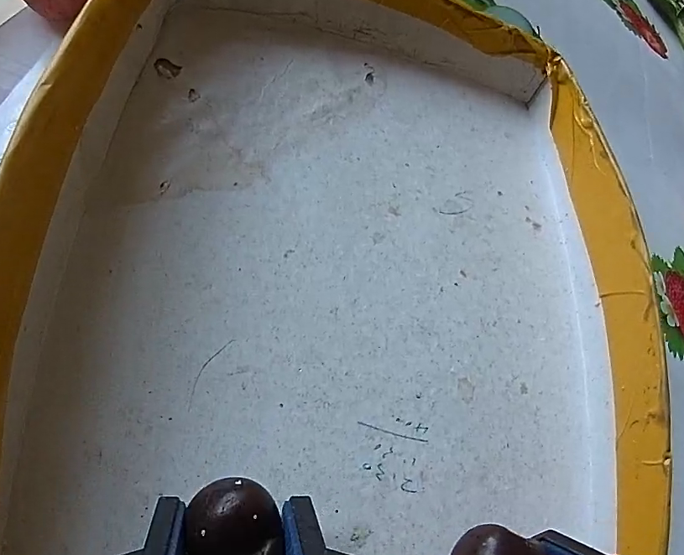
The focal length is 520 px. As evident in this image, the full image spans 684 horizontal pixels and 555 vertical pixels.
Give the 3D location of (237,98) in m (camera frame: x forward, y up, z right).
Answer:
(0.184, 0.068, -0.036)

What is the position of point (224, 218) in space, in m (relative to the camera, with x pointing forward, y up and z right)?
(0.158, 0.019, -0.036)

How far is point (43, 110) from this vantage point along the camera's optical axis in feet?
0.34

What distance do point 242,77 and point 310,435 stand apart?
0.448 ft

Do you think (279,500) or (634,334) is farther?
(634,334)

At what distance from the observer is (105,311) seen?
0.429 ft

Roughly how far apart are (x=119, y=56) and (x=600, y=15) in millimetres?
346

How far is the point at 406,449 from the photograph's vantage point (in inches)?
5.58

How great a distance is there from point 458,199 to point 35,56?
0.18 metres

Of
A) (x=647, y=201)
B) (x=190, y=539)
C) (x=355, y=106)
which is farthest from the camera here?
(x=647, y=201)

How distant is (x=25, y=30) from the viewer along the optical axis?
0.18 meters

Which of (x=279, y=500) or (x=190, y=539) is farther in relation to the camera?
(x=279, y=500)

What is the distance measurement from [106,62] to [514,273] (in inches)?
6.18

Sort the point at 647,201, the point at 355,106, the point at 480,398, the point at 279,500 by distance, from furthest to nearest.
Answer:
the point at 647,201 → the point at 355,106 → the point at 480,398 → the point at 279,500

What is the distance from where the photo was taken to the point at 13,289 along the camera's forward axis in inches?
3.93

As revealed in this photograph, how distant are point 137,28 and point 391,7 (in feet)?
0.37

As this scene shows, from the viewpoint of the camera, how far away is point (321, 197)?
0.17 meters

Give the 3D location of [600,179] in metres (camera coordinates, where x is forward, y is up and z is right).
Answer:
(0.190, 0.043, 0.106)

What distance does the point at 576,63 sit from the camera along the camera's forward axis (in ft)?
0.95

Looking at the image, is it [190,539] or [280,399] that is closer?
[190,539]

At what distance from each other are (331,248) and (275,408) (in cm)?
5.6

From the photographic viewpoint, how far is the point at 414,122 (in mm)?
210

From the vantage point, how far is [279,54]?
203 mm
